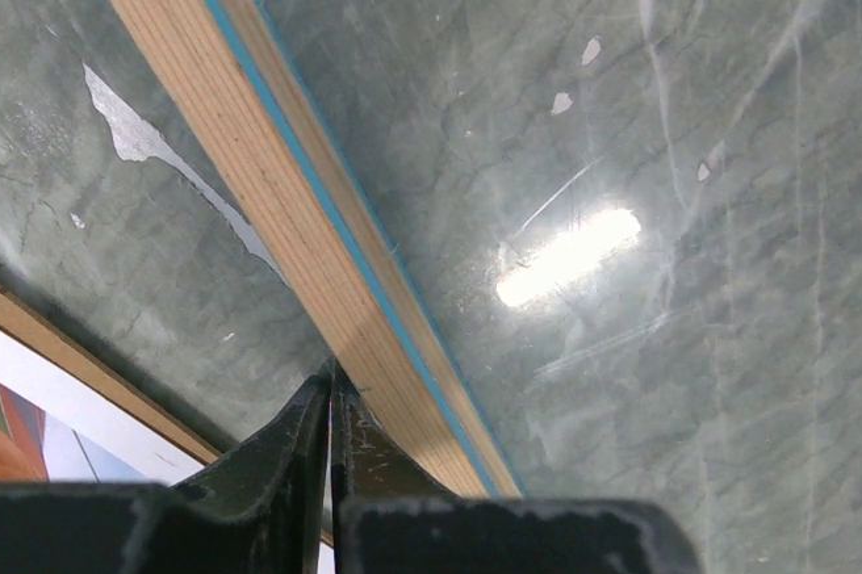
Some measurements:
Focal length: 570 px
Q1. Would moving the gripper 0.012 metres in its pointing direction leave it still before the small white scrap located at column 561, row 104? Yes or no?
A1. yes

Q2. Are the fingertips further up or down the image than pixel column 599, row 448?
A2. up

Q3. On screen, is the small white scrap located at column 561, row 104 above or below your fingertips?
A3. above

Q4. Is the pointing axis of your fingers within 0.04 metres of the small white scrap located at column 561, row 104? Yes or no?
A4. no

